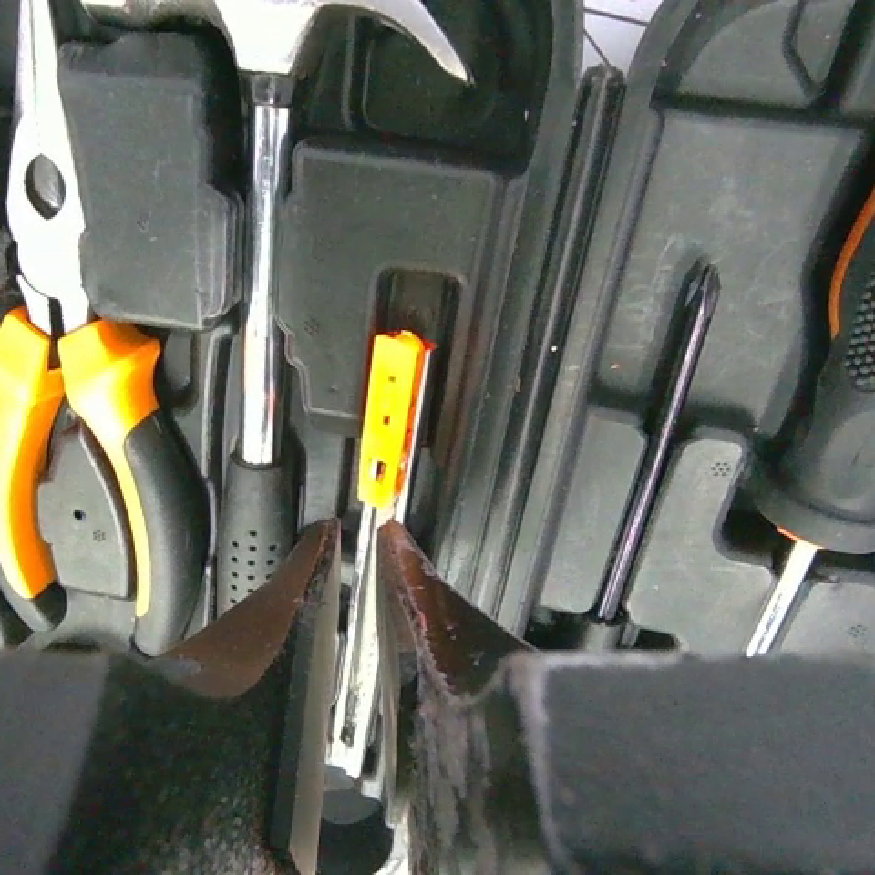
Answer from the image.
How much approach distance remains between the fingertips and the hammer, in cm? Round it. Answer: Roughly 5 cm.
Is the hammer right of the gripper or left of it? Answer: Left.
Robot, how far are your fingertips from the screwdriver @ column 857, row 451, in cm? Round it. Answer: Roughly 10 cm.
